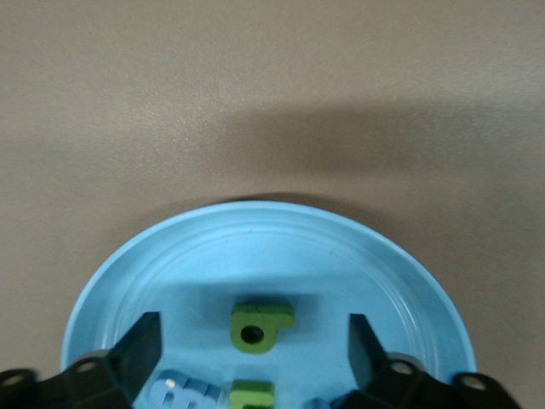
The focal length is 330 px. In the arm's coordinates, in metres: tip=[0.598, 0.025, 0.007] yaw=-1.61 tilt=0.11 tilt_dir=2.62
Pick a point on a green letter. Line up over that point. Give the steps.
Green letter: at (262, 324)
Spot straight below the gripper: (254, 332)
Offset right in the image: about 0.004 m
Offset up in the image: about 0.004 m
Image right, in the arm's axes = (cos(yaw), sin(yaw)) = (cos(-1.61), sin(-1.61)) = (-0.039, -0.999)
Image up, in the arm's axes = (-sin(yaw), cos(yaw)) = (0.999, -0.039)
Move = offset right * image right + offset up * image up = 0.004 * (-0.039, -0.999) + 0.004 * (0.999, -0.039) = (0.004, -0.004) m
Goal = tip + move = (0.598, 0.025) + (0.004, -0.004) = (0.602, 0.021) m
Distance to move = sqrt(0.004^2 + (-0.004)^2) = 0.006 m
Lined up before moving (within 0.02 m)? 0.006 < 0.02, so yes
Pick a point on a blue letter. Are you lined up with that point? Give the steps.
Blue letter: at (183, 393)
Spot straight below the gripper: (254, 332)
Offset right in the image: about -0.040 m
Offset up in the image: about -0.040 m
Image right, in the arm's axes = (cos(yaw), sin(yaw)) = (cos(-1.61), sin(-1.61)) = (-0.039, -0.999)
Image up, in the arm's axes = (-sin(yaw), cos(yaw)) = (0.999, -0.039)
Move = offset right * image right + offset up * image up = -0.040 * (-0.039, -0.999) + (-0.040) * (0.999, -0.039) = (-0.038, 0.042) m
Goal = tip + move = (0.598, 0.025) + (-0.038, 0.042) = (0.560, 0.067) m
Distance to move = sqrt((-0.038)^2 + 0.042^2) = 0.057 m
Lined up (within 0.02 m)? 0.057 >= 0.02, so no
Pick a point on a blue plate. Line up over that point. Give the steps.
Blue plate: at (256, 250)
Spot straight below the gripper: (254, 332)
Offset right in the image: about 0.001 m
Offset up in the image: about 0.040 m
Image right, in the arm's axes = (cos(yaw), sin(yaw)) = (cos(-1.61), sin(-1.61)) = (-0.039, -0.999)
Image up, in the arm's axes = (-sin(yaw), cos(yaw)) = (0.999, -0.039)
Move = offset right * image right + offset up * image up = 0.001 * (-0.039, -0.999) + 0.040 * (0.999, -0.039) = (0.040, -0.003) m
Goal = tip + move = (0.598, 0.025) + (0.040, -0.003) = (0.638, 0.022) m
Distance to move = sqrt(0.040^2 + (-0.003)^2) = 0.040 m
Lined up before moving (within 0.02 m)? 0.040 >= 0.02, so no
